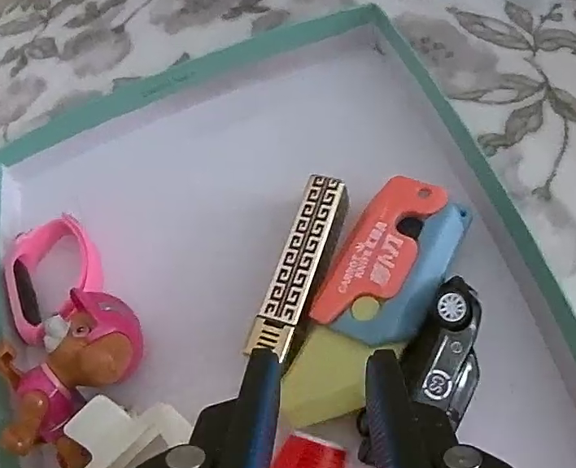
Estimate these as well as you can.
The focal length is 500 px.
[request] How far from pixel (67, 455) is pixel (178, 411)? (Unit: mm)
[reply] 51
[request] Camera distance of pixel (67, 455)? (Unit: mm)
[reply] 174
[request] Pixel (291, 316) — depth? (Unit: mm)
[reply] 181
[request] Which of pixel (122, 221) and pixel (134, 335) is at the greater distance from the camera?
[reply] pixel (122, 221)
